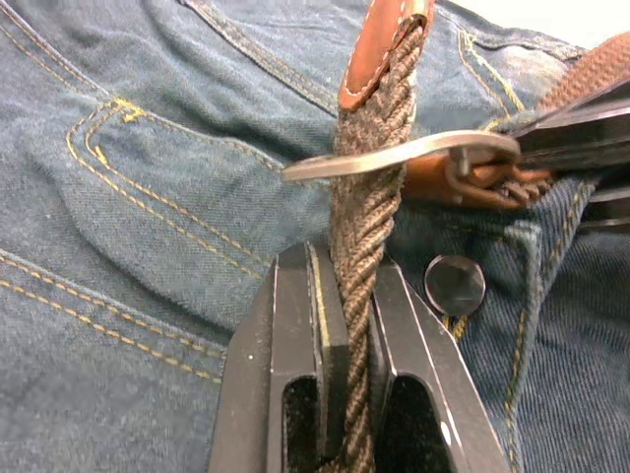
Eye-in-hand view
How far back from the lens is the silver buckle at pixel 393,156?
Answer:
66 millimetres from the camera.
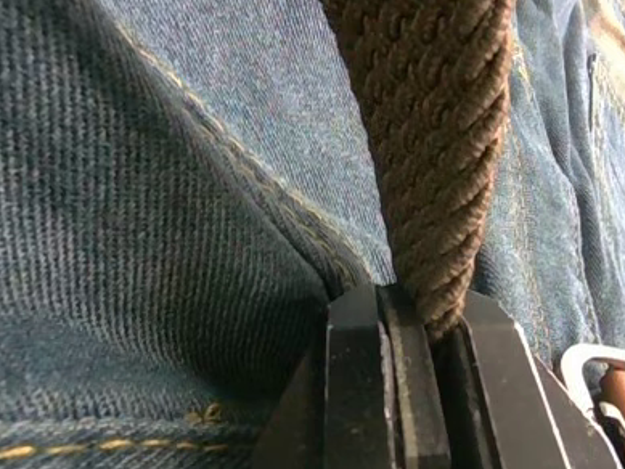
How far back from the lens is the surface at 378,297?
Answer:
84 millimetres from the camera.
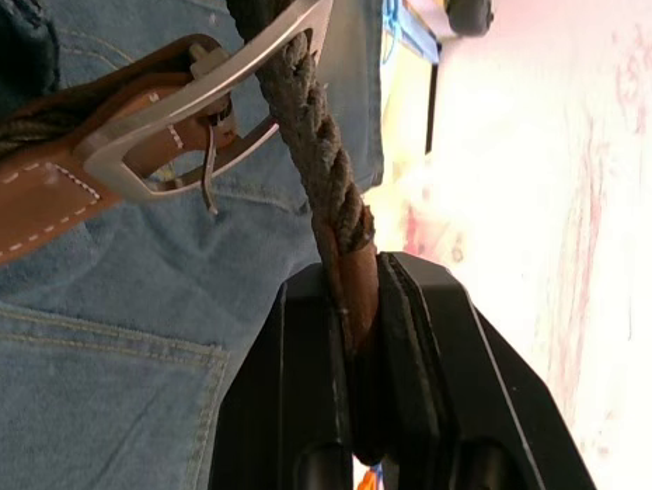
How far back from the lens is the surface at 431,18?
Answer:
590 millimetres from the camera.
